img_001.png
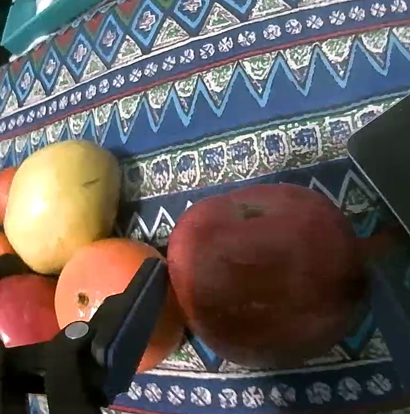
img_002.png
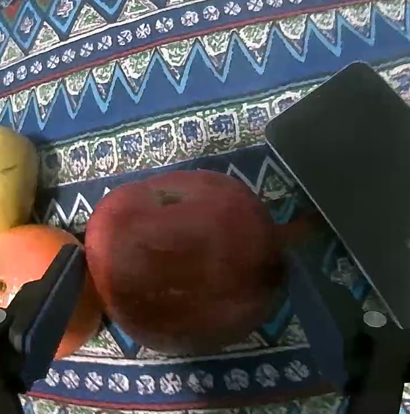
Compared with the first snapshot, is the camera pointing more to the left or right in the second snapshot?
right
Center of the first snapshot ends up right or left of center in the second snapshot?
left
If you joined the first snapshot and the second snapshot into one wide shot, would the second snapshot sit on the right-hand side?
yes
